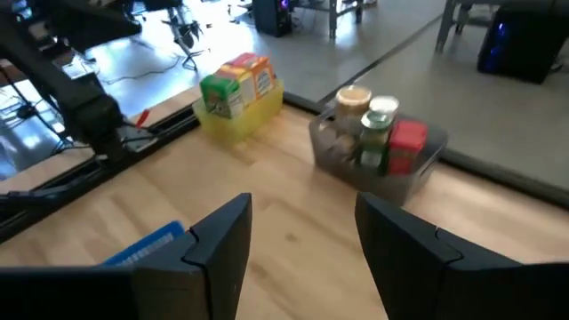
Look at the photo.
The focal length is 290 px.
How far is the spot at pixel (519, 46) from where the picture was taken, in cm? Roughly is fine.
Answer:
It's 214 centimeters away.
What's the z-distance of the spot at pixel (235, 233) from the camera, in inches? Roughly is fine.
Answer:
I'd say 3 inches.
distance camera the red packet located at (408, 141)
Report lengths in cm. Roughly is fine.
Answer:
Roughly 43 centimeters.
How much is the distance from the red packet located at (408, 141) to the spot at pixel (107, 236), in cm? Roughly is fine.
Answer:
About 50 centimeters, straight-line.
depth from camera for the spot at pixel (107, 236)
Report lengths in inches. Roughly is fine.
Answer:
The camera is 18 inches from the spot at pixel (107, 236).
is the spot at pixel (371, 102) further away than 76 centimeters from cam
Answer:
nope
